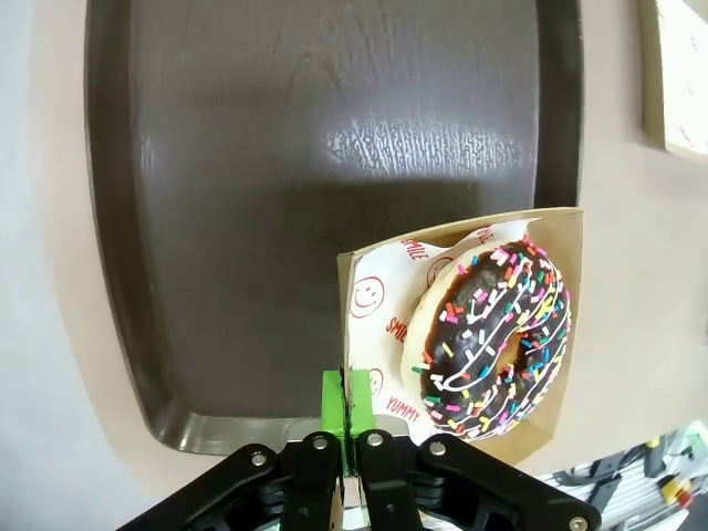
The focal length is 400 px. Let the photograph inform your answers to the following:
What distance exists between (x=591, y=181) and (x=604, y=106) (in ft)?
0.182

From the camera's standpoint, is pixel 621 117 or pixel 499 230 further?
pixel 621 117

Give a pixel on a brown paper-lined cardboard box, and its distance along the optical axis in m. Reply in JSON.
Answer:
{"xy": [562, 237], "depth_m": 0.174}

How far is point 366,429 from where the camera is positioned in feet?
0.364

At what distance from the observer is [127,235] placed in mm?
218

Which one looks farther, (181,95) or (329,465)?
(181,95)

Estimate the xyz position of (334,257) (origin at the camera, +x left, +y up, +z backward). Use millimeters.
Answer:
(11, 8, -242)

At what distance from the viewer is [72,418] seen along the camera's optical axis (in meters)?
0.277

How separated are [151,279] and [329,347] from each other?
4.96 inches

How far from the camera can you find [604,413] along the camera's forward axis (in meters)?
0.322

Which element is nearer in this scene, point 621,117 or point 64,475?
point 621,117

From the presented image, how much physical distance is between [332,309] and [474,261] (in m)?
0.122

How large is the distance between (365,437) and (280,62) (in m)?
0.193

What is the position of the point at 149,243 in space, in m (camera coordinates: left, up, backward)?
(0.127, 0.017, -0.229)

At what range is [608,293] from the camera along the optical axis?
0.894ft

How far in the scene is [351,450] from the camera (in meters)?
0.111

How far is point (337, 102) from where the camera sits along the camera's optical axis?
0.211 m

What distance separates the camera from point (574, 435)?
0.327m
